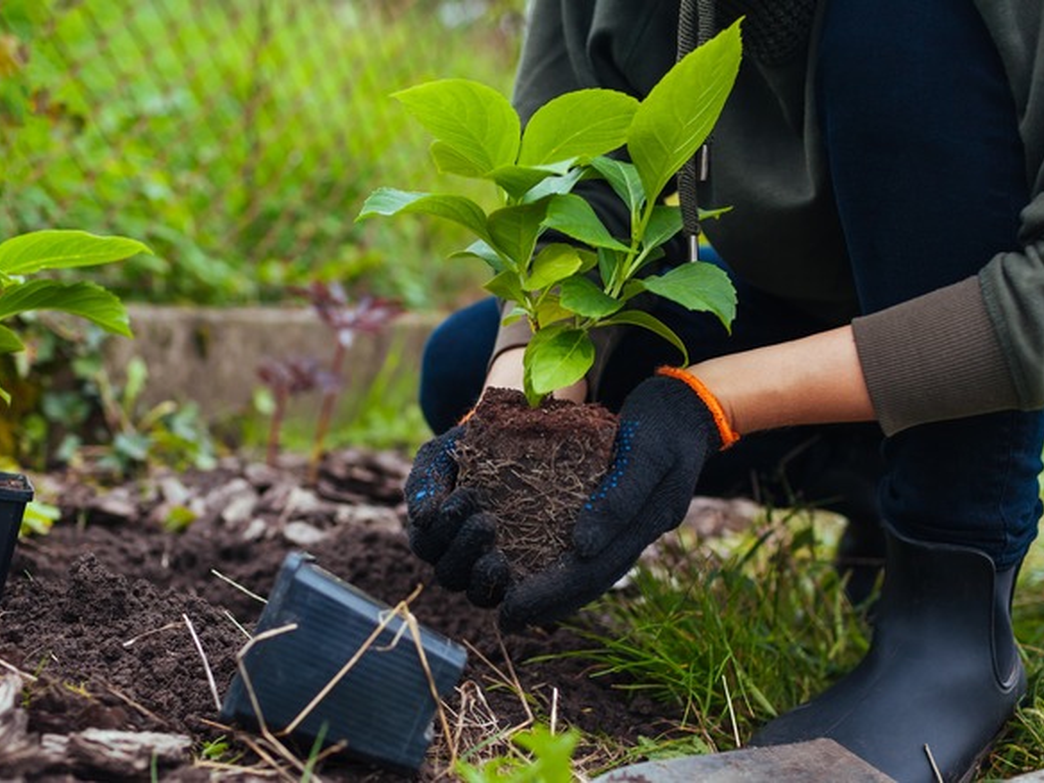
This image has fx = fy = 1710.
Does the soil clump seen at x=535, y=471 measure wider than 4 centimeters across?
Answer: Yes
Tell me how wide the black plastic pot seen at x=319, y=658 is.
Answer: 10.2 centimeters, roughly.
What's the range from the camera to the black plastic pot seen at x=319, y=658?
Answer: Close to 87.6 centimeters.
